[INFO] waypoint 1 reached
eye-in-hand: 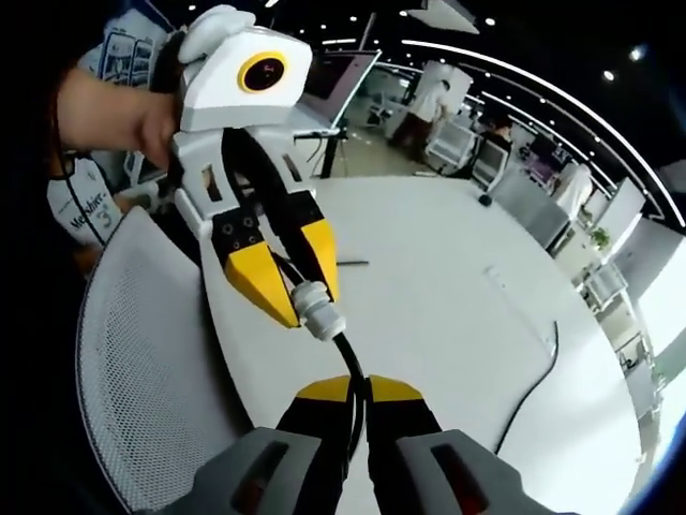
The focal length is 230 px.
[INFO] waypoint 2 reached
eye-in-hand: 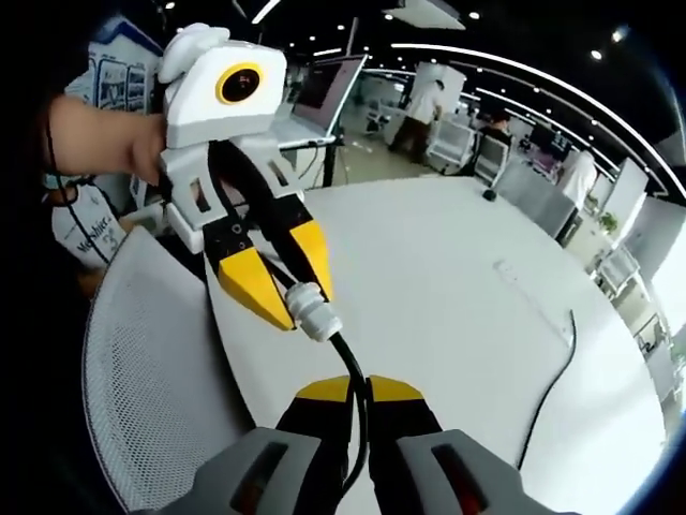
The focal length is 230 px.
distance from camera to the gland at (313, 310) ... 108 millimetres
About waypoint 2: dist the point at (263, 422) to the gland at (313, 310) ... 205 millimetres
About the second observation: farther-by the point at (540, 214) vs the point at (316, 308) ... 700 millimetres
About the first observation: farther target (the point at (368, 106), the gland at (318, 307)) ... the point at (368, 106)
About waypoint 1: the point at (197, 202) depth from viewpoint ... 93 millimetres
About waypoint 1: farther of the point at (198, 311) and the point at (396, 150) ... the point at (396, 150)
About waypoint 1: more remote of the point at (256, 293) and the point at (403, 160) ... the point at (403, 160)
